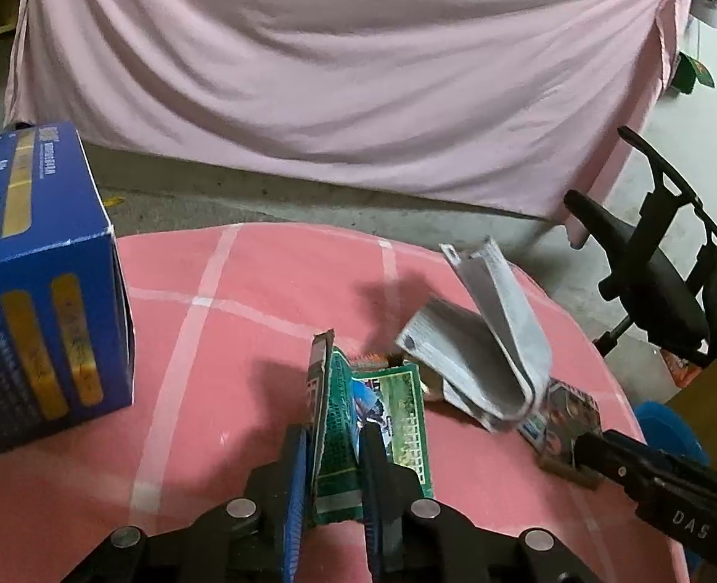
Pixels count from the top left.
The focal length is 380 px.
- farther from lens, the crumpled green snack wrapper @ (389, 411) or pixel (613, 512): Pixel (613, 512)
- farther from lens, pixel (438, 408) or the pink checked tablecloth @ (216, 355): Pixel (438, 408)
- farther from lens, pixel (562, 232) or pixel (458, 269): Pixel (562, 232)
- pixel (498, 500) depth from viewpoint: 143mm
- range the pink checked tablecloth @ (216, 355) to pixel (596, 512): 213mm
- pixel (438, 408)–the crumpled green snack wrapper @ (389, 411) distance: 55mm
